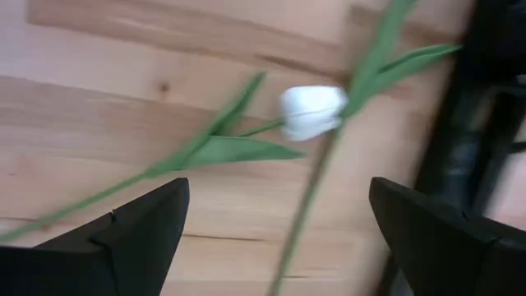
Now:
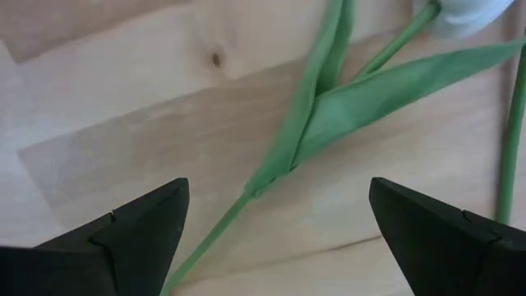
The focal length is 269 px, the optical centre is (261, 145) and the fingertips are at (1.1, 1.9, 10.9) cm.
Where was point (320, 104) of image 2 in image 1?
[210, 140]
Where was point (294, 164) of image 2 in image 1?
[181, 167]
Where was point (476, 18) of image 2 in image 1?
[296, 134]
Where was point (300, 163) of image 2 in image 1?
[186, 168]
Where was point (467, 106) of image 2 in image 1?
[290, 177]
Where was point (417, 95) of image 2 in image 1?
[254, 158]
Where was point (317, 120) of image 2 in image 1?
[205, 148]
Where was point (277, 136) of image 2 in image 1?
[181, 147]
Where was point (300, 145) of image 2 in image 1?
[188, 158]
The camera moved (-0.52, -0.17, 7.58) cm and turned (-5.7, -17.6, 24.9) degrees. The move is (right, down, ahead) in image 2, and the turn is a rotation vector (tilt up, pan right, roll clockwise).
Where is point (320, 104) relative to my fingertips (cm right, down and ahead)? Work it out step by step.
In image 1: (210, 140)
Lens distortion: small
Corrected for the turn = (210, 140) rotated by (5.7, 17.6, -24.9) degrees = (288, 118)
Shift in x = 288 − 320 = -32 px
Pixels from centre = 288 − 261 = 27 px
Depth = (focal length × move right − pixels from centre × move ahead) ÷ shift = (269 × (-0.52) − 27 × 7.58) ÷ (-32) = (-139.88 − 204.66) ÷ (-32) = -344.54 ÷ (-32) = 10.8 cm
Right of the camera = (x − centre x) × depth ÷ focal length = (320 − 261) × 10.8 ÷ 269 = 2.4 cm
Down from the camera = (y − centre y) × depth ÷ focal length = (104 − 145) × 10.8 ÷ 269 = -1.6 cm
From the fingertips = (right, down, depth) − fingertips = (2.4, -1.6, 10.8) − (1.1, 1.9, 10.9) = (1.3, -3.5, -0.1) cm
Is that point where the fingertips would close? no
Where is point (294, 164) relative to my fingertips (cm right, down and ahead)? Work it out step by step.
In image 1: (181, 167)
Lens distortion: small, but the parallax is too slight for a reliable depth
Estimated depth ≈ 11.9 cm
Right of the camera = (x − centre x) × depth ÷ focal length = (294 − 261) × 11.9 ÷ 269 = 1.5 cm
Down from the camera = (y − centre y) × depth ÷ focal length = (164 − 145) × 11.9 ÷ 269 = 0.8 cm
From the fingertips = (right, down, depth) − fingertips = (1.5, 0.8, 11.9) − (1.1, 1.9, 10.9) = (0.4, -1.1, 1.0) cm
Is that point where the fingertips would close? maybe
